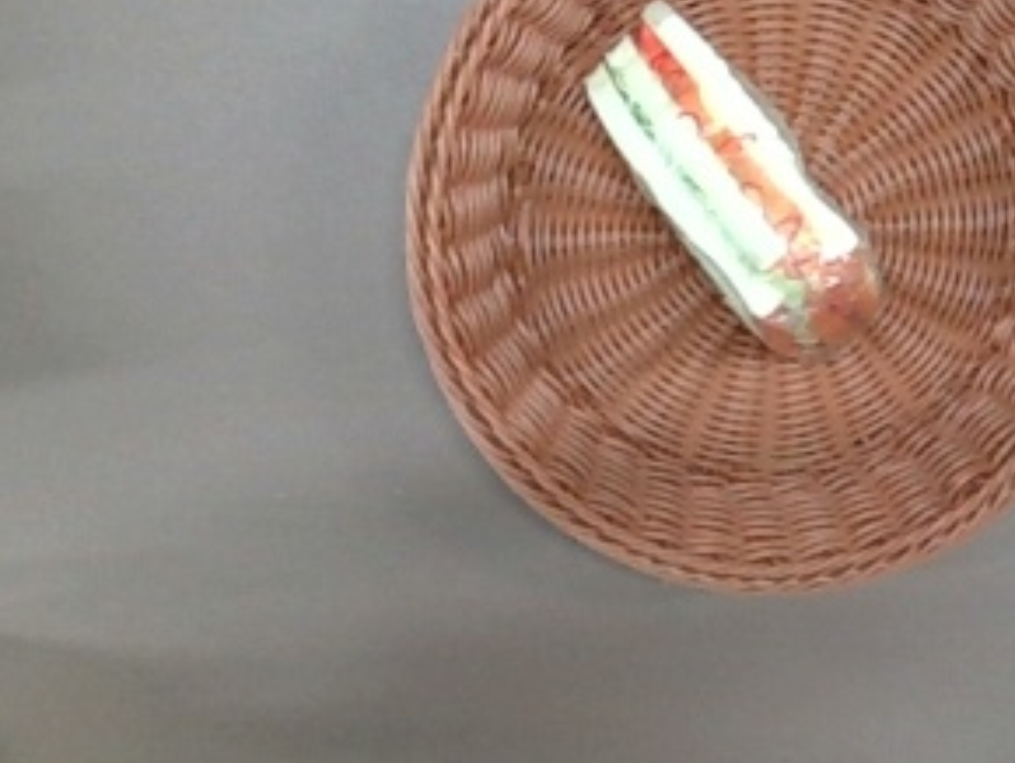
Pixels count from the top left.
- Looking at this photo, is the sandwich at (726, 169) or the basket at (561, 355) farther from where the picture was taken?
- The more distant is the basket.
- How wide is the sandwich at (726, 169) from the gripper's point of view?
- Around 49 mm across.
- How much distance lies between the basket at (561, 355) and the sandwich at (726, 169), point to point?
- The distance is about 132 mm.
